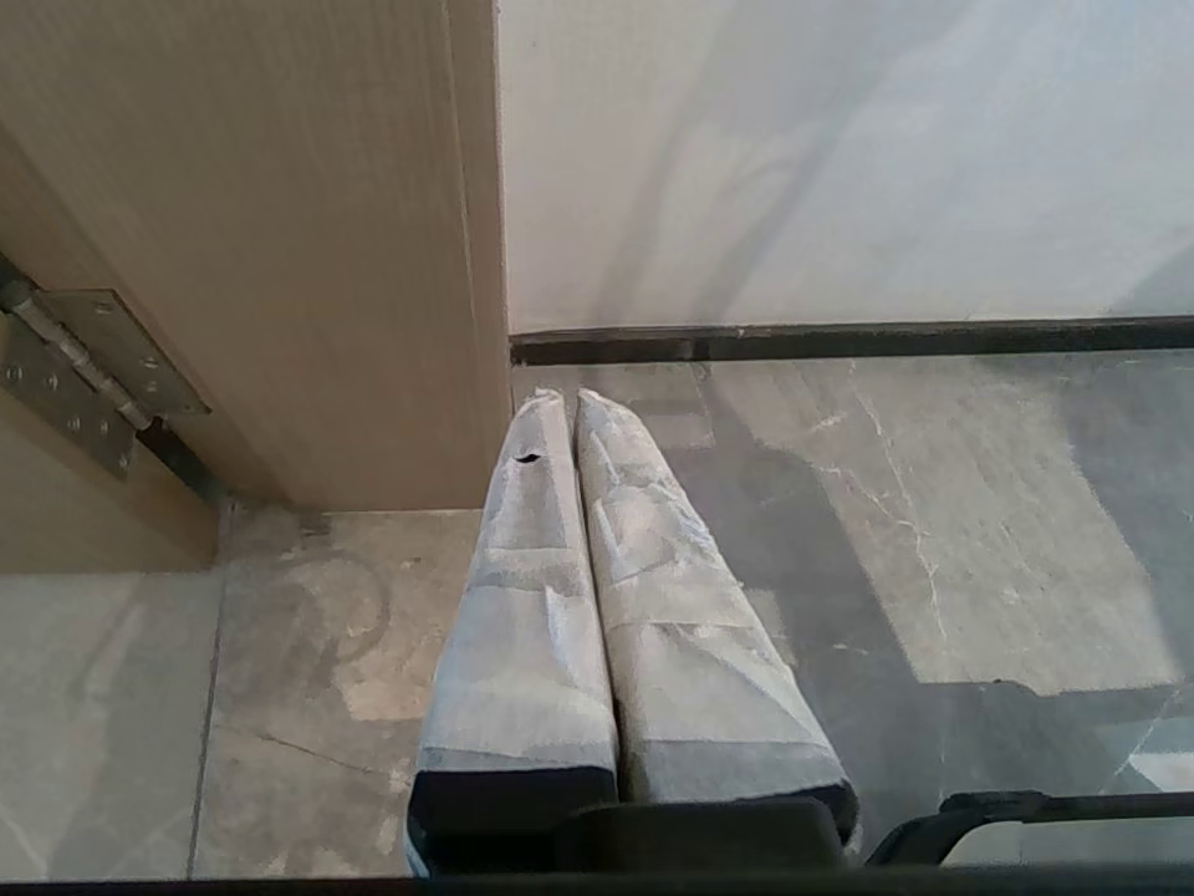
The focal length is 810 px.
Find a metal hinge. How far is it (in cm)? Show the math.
Position in the image: (91, 375)
Edges: (34, 410), (137, 324)
Span in pixels = sqrt((137 - 34)**2 + (410 - 324)**2) = 134 px
Real span ~ 7.6 cm
Distance from the camera = focal length * real span / span in pixels = 810 * 7.6 / 134 = 45.9 cm
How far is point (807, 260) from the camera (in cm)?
66.8
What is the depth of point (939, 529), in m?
0.725
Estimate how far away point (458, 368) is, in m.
0.498
